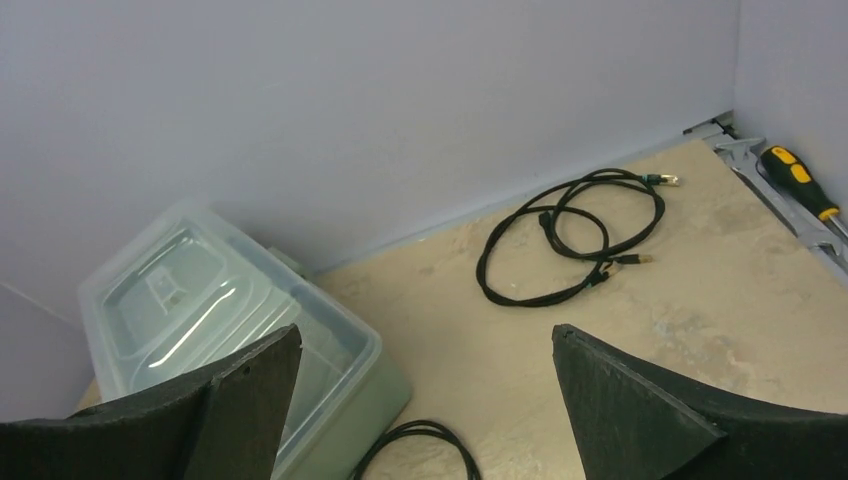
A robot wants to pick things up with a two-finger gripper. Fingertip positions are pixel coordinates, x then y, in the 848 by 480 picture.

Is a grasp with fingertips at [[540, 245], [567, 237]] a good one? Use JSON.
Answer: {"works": true}

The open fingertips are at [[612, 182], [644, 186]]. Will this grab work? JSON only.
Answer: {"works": false, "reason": "too_narrow"}

